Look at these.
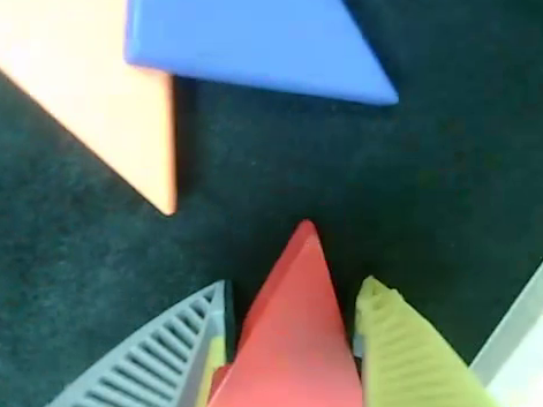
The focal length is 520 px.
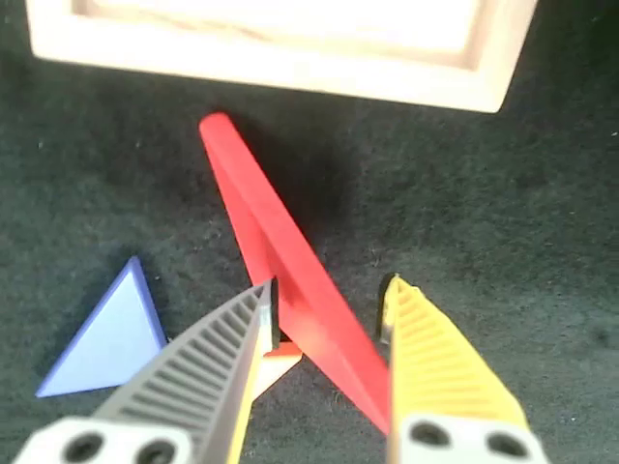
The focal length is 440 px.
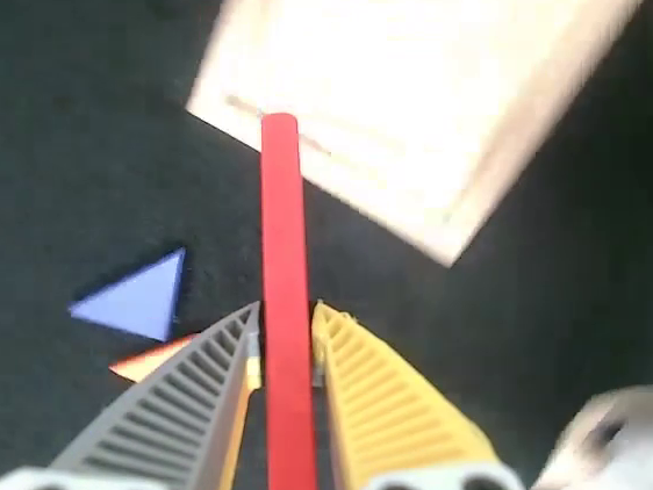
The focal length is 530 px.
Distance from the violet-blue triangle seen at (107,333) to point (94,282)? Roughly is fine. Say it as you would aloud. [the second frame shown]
two centimetres
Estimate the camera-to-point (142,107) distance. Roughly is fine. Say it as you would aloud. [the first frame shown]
nine centimetres
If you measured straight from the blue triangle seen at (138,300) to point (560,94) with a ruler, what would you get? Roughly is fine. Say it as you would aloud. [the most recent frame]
twenty centimetres
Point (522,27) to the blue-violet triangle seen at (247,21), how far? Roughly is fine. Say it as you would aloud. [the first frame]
five centimetres
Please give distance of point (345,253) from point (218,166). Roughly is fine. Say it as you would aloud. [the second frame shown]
five centimetres
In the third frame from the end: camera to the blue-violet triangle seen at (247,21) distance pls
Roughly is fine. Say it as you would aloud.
nine centimetres
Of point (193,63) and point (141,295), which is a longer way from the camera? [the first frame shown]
point (141,295)
